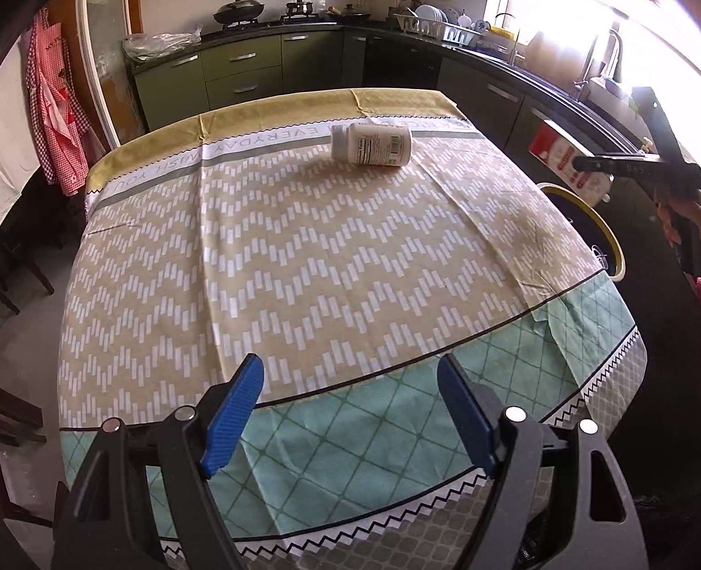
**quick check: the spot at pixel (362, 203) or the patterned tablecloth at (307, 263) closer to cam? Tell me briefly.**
The patterned tablecloth at (307, 263).

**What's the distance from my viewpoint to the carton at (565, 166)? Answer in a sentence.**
Its depth is about 24.4 centimetres.

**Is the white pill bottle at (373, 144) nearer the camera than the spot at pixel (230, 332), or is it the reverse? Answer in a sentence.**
The spot at pixel (230, 332) is in front.

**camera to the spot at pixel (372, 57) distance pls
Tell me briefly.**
109.7 centimetres from the camera.

